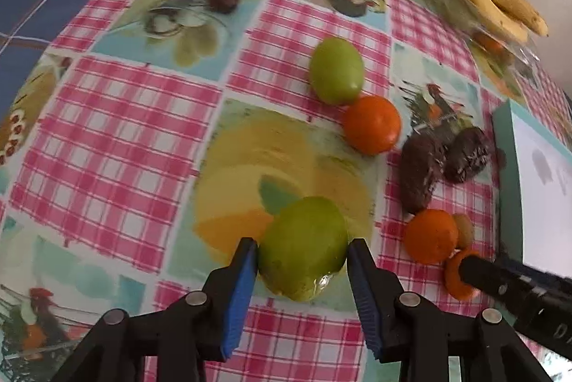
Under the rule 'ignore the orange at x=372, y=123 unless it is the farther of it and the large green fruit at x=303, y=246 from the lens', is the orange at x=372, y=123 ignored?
no
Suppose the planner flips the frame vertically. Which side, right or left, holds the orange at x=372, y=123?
right
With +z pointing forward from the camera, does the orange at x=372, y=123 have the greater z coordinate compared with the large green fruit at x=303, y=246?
yes
